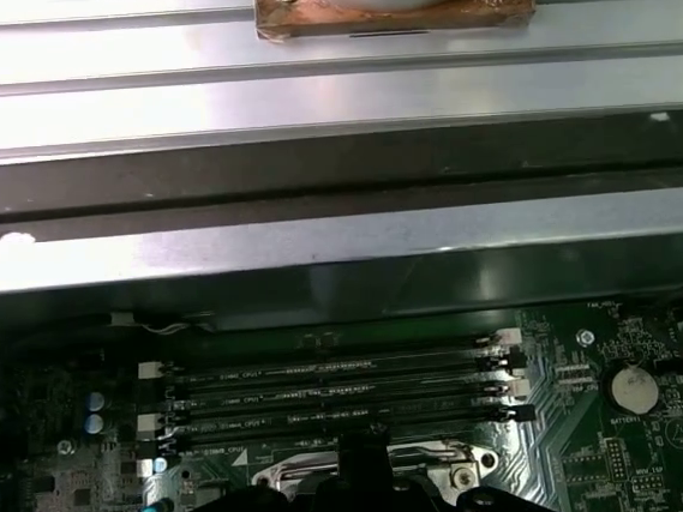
> Quick one: depth of the point at 676,2? Answer in a sentence.
The z-distance from the camera to the point at 676,2 is 281 mm.
> Roughly how far is the point at 118,47 from the point at 676,2 in the actual scene? Answer in a sentence.
Taking depth into account, the point at 118,47 and the point at 676,2 are 322 mm apart.
> Tell me if the point at 253,390 is nearer to the camera than 300 mm. (yes/no)
yes
> the point at 641,221 further than 200 mm from cam
(yes/no)
no
> Camera-to-point at 609,174 range? Answer in a sentence.
From the viewpoint of this photo, the point at 609,174 is 71 mm away.
